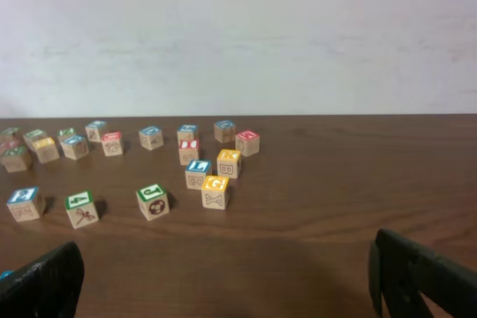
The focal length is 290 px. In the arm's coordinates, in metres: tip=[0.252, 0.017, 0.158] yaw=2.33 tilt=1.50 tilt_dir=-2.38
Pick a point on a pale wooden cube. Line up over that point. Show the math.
Pale wooden cube: pixel (215, 193)
Going straight down, the gripper lands: below the picture
Offset right in the picture ≈ -0.012 m
Offset up in the picture ≈ 0.215 m
Picture right, in the arm's axes = (cos(yaw), sin(yaw)) = (cos(2.33), sin(2.33)) = (-0.688, 0.725)
Picture up, in the arm's axes = (-sin(yaw), cos(yaw)) = (-0.725, -0.688)
Move = offset right × picture right + offset up × picture up = -0.012 × (-0.688, 0.725) + 0.215 × (-0.725, -0.688) = (-0.148, -0.157) m
New position = tip + move = (0.252, 0.017) + (-0.148, -0.157) = (0.104, -0.140) m
Length of the move = √((-0.148)² + (-0.157)²) = 0.216 m
Lined up before the move (within 0.02 m)? 0.216 ≥ 0.02, so no
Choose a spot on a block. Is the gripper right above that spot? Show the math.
Block: pixel (150, 194)
Going straight down, the gripper lands: below the picture
Offset right in the picture ≈ -0.091 m
Offset up in the picture ≈ 0.213 m
Picture right, in the arm's axes = (cos(yaw), sin(yaw)) = (cos(2.33), sin(2.33)) = (-0.688, 0.725)
Picture up, in the arm's axes = (-sin(yaw), cos(yaw)) = (-0.725, -0.688)
Move = offset right × picture right + offset up × picture up = -0.091 × (-0.688, 0.725) + 0.213 × (-0.725, -0.688) = (-0.092, -0.213) m
New position = tip + move = (0.252, 0.017) + (-0.092, -0.213) = (0.160, -0.196) m
Length of the move = √((-0.092)² + (-0.213)²) = 0.232 m
Lined up (within 0.02 m)? 0.232 ≥ 0.02, so no
